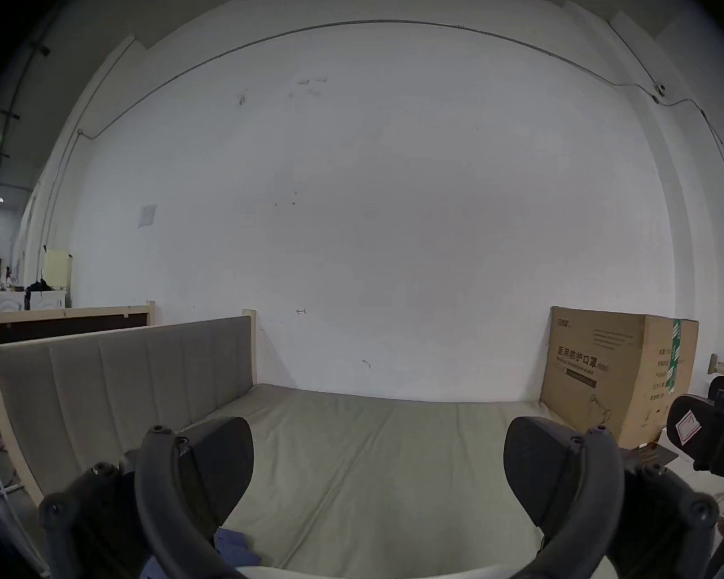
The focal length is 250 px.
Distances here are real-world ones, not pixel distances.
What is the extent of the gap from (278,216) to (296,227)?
0.13m

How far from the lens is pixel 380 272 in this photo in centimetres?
113.0

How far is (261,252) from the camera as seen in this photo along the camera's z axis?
1224 mm

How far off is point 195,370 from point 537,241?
1595 mm

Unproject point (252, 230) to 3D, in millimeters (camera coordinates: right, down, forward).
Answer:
(-592, -323, 1237)

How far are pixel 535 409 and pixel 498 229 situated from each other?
34.67 inches

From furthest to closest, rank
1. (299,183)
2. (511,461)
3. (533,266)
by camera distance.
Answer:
(299,183) → (533,266) → (511,461)

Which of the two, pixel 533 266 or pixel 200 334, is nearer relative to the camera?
pixel 200 334

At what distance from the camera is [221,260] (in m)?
1.26

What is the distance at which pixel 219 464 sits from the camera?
2.39 inches

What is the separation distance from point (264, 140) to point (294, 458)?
1574mm

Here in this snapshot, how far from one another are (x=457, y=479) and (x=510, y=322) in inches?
31.28

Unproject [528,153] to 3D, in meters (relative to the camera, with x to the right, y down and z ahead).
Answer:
(0.892, -0.774, 1.024)

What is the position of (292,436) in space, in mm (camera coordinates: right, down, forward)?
(-238, 480, 702)

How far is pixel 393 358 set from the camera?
3.626 feet

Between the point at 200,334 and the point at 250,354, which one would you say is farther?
the point at 250,354

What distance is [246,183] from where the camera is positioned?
4.122 ft

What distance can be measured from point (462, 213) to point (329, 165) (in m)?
0.71

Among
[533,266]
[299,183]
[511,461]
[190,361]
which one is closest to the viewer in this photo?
[511,461]

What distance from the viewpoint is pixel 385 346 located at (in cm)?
111.3

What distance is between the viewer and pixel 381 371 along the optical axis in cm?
110.9

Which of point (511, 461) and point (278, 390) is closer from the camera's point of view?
point (511, 461)

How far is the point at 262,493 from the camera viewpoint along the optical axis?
1.374ft
